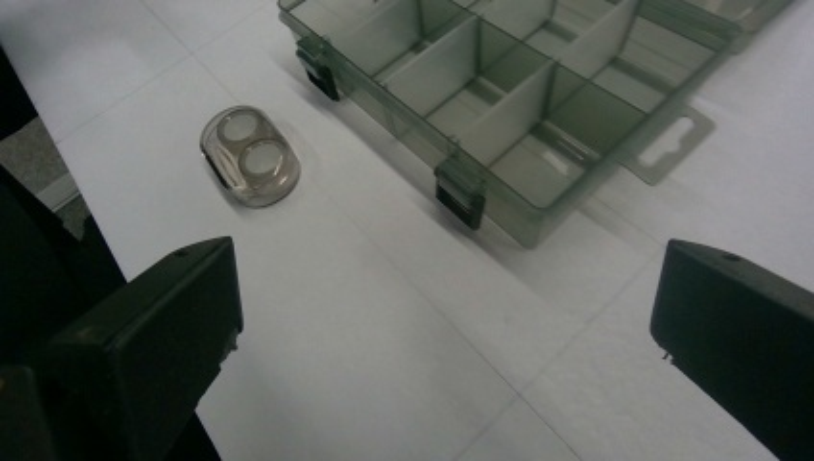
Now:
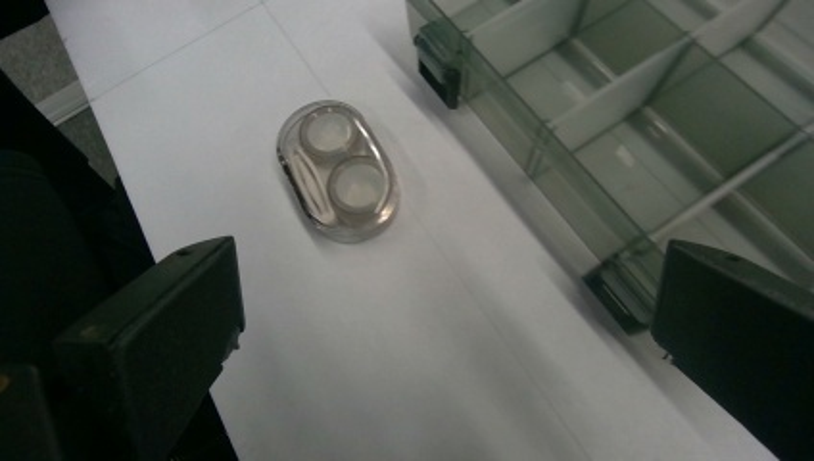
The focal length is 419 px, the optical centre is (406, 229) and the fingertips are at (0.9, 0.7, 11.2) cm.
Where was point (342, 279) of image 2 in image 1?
[259, 234]
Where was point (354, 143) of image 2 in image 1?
[257, 130]
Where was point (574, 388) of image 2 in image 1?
[439, 278]
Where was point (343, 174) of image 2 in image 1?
[250, 153]
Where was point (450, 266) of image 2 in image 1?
[340, 209]
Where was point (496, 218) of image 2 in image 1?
[374, 171]
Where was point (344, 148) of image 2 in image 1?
[251, 136]
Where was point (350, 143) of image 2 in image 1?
[255, 131]
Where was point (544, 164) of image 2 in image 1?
[403, 126]
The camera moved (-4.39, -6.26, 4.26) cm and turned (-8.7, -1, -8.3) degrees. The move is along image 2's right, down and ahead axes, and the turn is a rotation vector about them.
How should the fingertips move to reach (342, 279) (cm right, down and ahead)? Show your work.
Same point in image 1: (259, 234)
Lens distortion: small
Without the rotation = (259, 234) rotated by (8.7, 1, 8.3) degrees = (271, 149)
Shift in y = 149 - 279 = -130 px
Pixels from centre = 149 - 229 = -80 px
Depth = (focal length * move down - pixels from centre * move ahead) / shift = (419 * (-6.26) - (-80) * 4.26) / (-130) = (-2622.94 - (-340.8)) / (-130) = -2282.14 / (-130) = 17.6 cm
Right of the camera = (x - centre x) * depth / focal length = (342 - 406) * 17.6 / 419 = -2.7 cm
Down from the camera = (y - centre y) * depth / focal length = (279 - 229) * 17.6 / 419 = 2.1 cm
From the fingertips = (right, down, depth) - fingertips = (-2.7, 2.1, 17.6) - (0.9, 0.7, 11.2) = (-3.6, 1.4, 6.4) cm
Between the fingers? no
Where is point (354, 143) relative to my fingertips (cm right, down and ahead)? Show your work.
Same point in image 1: (257, 130)
Lens distortion: small
Without the rotation = (257, 130) rotated by (8.7, 1, 8.3) degrees = (279, 39)
Shift in y = 39 - 143 = -104 px
Pixels from centre = 39 - 229 = -190 px
Depth = (focal length * move down - pixels from centre * move ahead) / shift = (419 * (-6.26) - (-190) * 4.26) / (-104) = (-2622.94 - (-809.4)) / (-104) = -1813.54 / (-104) = 17.4 cm
Right of the camera = (x - centre x) * depth / focal length = (354 - 406) * 17.4 / 419 = -2.2 cm
Down from the camera = (y - centre y) * depth / focal length = (143 - 229) * 17.4 / 419 = -3.6 cm
From the fingertips = (right, down, depth) - fingertips = (-2.2, -3.6, 17.4) - (0.9, 0.7, 11.2) = (-3.1, -4.3, 6.2) cm
Between the fingers? no
